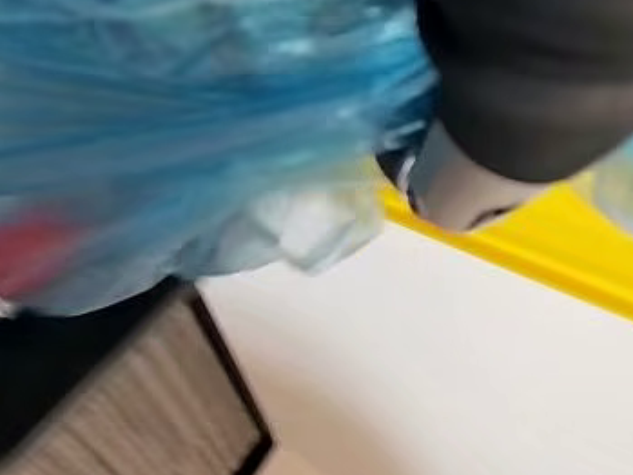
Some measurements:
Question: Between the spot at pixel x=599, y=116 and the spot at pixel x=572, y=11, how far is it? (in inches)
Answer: Estimated: 0.8 inches.

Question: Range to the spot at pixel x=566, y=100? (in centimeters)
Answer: About 7.1 centimeters.

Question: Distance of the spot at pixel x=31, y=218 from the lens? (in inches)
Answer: Its depth is about 5.2 inches.

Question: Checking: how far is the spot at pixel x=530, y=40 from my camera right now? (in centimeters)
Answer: Close to 6.3 centimeters.

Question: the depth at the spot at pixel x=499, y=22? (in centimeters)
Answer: Approximately 6.3 centimeters.

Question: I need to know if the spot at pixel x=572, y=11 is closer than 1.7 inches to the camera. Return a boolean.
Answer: false

